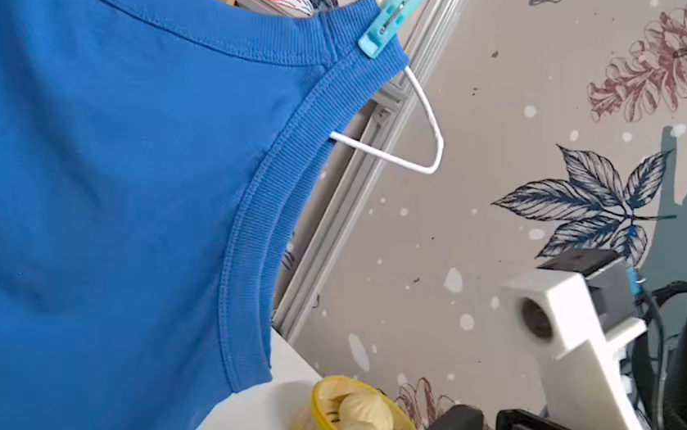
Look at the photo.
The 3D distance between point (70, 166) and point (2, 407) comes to 6.0 inches.
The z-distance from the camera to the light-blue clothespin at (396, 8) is 12.3 inches.
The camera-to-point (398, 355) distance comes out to 34.7 inches.
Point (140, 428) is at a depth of 12.5 inches.
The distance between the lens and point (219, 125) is 11.8 inches.
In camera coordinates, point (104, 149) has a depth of 11.1 inches.
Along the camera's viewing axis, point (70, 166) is 11.2 inches out.
